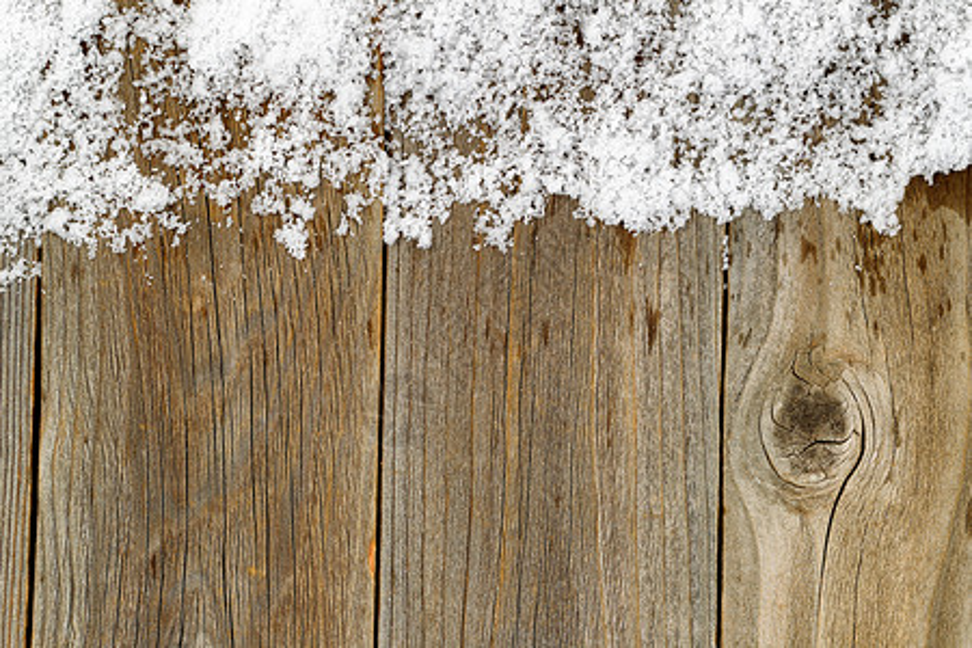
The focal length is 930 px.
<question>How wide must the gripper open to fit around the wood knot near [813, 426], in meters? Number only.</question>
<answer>0.04</answer>
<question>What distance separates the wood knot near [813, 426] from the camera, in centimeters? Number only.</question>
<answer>38</answer>
